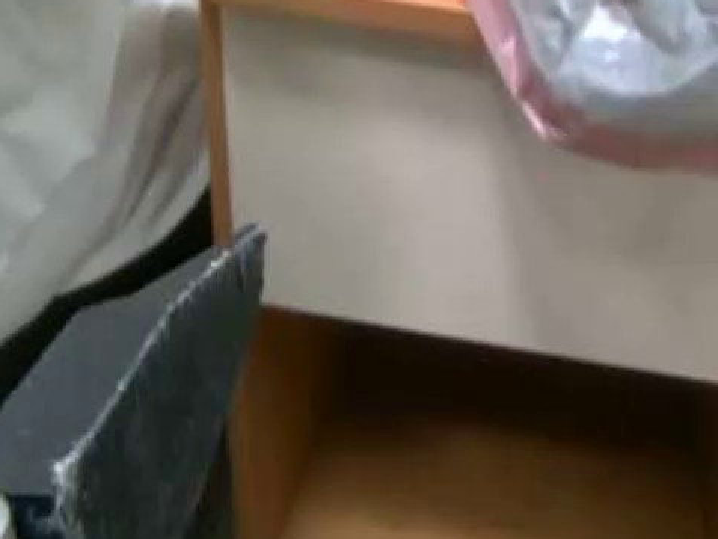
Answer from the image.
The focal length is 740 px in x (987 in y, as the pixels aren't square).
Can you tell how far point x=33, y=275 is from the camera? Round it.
About 41 cm.

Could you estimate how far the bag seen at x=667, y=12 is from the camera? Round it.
About 30 cm.

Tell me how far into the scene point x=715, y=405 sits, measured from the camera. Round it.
About 63 cm.

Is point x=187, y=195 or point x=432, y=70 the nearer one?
Point x=432, y=70.

